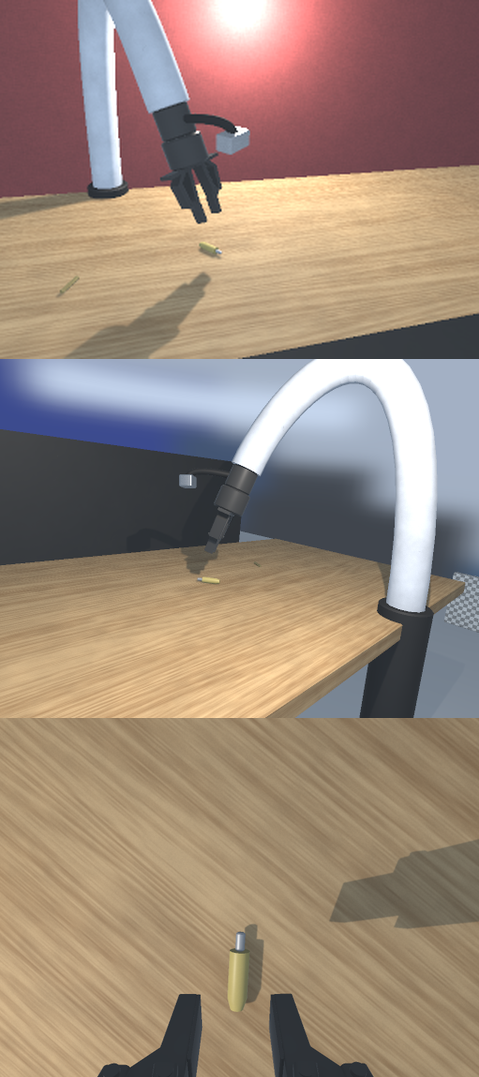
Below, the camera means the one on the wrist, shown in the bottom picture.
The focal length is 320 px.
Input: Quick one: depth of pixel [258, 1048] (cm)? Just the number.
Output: 19.5
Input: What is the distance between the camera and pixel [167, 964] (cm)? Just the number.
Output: 19.7
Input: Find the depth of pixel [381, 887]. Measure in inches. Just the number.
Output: 7.0
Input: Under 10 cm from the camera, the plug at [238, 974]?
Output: Nope
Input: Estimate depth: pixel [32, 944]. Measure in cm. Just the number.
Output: 20.7
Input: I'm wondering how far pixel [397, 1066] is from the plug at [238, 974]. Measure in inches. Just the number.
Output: 4.3
